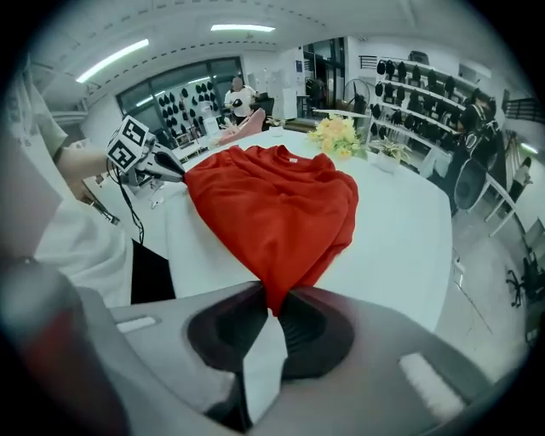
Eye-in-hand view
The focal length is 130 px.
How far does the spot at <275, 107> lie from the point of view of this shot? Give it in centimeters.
324.5 cm.

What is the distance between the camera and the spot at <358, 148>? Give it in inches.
11.8 in.

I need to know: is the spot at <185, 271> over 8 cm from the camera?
Yep.

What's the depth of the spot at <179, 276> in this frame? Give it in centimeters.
15.0 cm.

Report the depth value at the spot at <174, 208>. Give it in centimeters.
25.5 cm.

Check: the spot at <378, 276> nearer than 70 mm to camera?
Nope.

